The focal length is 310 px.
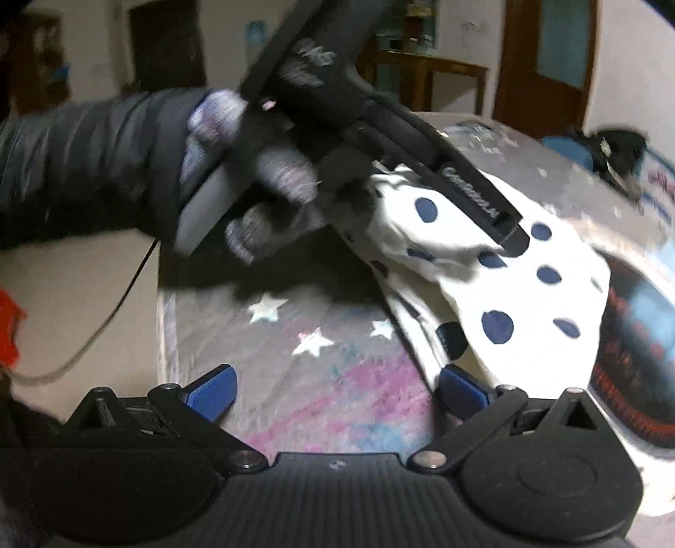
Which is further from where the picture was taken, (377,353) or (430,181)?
(377,353)

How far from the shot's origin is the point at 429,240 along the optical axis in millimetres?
189

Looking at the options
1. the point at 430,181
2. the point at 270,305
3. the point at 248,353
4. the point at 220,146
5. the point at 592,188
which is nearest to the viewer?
the point at 430,181

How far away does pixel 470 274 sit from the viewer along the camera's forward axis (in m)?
0.173

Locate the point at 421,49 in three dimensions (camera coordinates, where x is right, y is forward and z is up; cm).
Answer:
(78.6, 217.0, 224.3)

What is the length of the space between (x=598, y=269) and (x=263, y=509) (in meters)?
0.278

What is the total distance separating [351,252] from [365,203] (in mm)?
59

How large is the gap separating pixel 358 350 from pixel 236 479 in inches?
5.09

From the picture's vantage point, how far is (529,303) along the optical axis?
6.27 inches

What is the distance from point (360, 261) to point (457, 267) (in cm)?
7.5

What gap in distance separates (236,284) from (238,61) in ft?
15.645

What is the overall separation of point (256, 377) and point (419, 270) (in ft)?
0.360

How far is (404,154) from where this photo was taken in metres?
0.117

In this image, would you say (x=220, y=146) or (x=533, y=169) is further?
(x=533, y=169)

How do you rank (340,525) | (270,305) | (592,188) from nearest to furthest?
(340,525), (270,305), (592,188)

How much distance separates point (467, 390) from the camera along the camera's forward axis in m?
0.104

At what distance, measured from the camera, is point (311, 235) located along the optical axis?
0.829 feet

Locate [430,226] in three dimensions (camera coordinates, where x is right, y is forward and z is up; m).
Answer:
(0.062, 0.196, 0.044)

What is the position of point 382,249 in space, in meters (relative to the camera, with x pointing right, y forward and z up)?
(0.028, 0.191, 0.027)

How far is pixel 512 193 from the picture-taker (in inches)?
8.84

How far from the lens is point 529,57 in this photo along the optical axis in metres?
1.629

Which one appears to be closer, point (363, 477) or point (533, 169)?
point (363, 477)

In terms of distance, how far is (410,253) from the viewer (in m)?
0.183
